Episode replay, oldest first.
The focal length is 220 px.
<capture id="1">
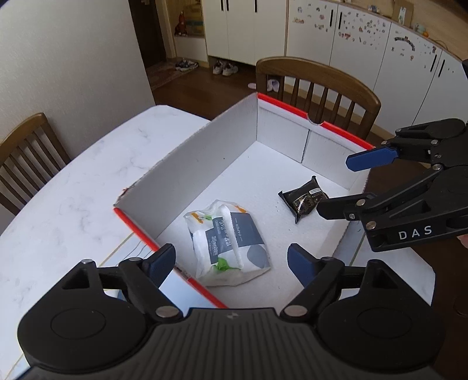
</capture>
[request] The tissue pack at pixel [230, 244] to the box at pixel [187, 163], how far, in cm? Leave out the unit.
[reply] 12.2
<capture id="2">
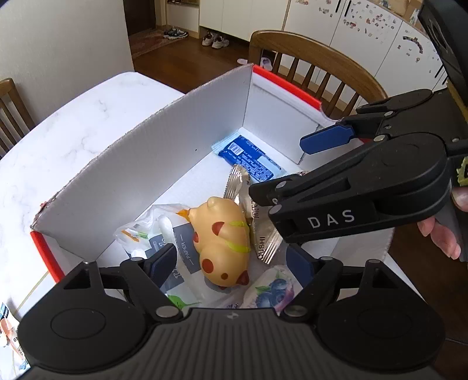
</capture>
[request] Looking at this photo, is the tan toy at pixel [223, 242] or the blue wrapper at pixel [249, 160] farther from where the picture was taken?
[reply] blue wrapper
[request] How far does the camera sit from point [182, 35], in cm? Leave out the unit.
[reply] 195.8
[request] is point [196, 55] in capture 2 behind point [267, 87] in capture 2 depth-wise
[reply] yes
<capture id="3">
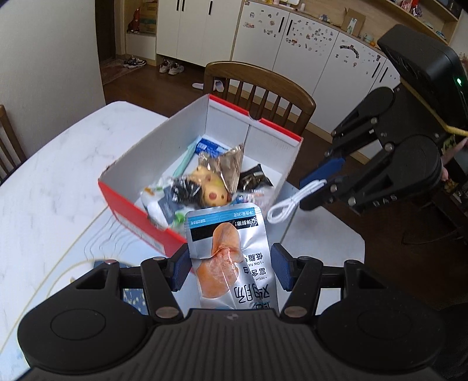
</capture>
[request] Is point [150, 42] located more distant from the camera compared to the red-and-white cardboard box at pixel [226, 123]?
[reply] yes
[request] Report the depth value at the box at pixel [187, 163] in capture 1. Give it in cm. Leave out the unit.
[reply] 28.9
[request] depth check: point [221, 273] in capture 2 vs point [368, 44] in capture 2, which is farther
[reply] point [368, 44] in capture 2
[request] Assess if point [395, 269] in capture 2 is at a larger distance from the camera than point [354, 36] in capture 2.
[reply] no
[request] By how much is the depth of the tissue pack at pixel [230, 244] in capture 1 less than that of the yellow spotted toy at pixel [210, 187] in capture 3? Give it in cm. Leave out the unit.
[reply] 9.1
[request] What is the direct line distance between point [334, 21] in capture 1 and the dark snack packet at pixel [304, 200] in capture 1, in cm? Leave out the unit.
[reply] 164.5
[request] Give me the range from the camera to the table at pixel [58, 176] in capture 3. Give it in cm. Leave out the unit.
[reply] 35.6
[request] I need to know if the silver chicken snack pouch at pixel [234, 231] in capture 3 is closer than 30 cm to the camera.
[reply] yes
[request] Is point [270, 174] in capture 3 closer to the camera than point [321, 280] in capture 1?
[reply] no
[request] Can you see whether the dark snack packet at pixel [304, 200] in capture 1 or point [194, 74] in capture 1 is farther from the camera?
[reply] point [194, 74] in capture 1
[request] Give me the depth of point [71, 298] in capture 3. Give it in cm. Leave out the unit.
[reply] 5.4
